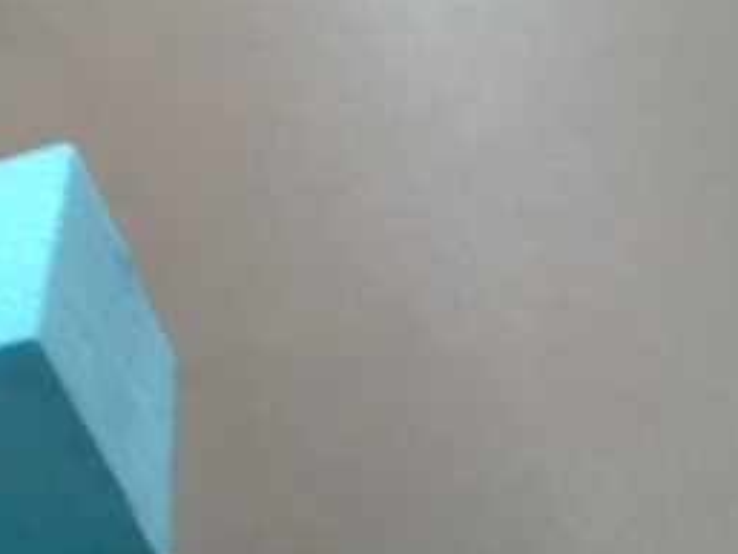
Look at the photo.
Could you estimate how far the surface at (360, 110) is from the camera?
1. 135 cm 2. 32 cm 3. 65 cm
2. 32 cm
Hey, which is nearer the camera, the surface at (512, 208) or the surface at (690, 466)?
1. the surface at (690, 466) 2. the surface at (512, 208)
1. the surface at (690, 466)
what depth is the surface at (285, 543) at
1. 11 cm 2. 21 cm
2. 21 cm
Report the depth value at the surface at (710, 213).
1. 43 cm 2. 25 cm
2. 25 cm
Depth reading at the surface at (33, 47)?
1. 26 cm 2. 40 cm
2. 40 cm
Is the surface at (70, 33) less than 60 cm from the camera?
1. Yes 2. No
1. Yes
